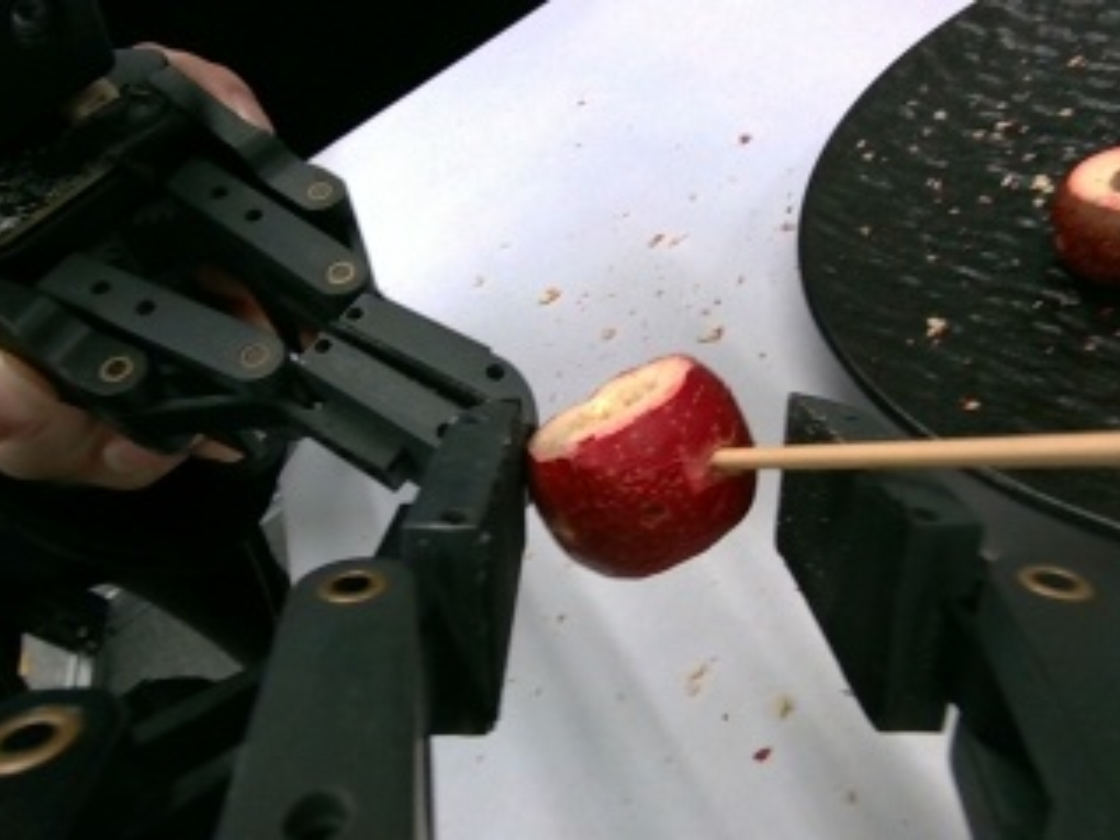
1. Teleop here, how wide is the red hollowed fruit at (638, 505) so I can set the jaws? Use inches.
approximately 1.1 in
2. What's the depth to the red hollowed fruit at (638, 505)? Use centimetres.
approximately 8.7 cm
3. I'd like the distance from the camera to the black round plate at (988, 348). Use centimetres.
approximately 15.8 cm
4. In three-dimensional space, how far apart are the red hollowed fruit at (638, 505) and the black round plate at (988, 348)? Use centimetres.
approximately 10.7 cm
